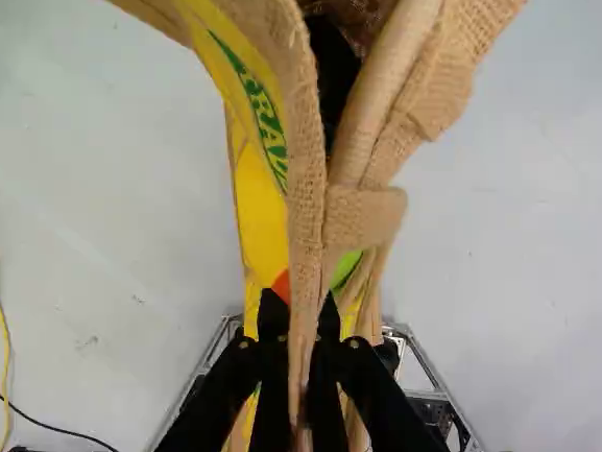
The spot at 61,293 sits 79.7 cm from the camera.
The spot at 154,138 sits 69.3 cm from the camera.
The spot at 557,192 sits 69.2 cm from the camera.
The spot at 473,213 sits 71.2 cm from the camera.
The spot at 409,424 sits 8.6 cm from the camera.
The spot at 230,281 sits 77.6 cm from the camera.
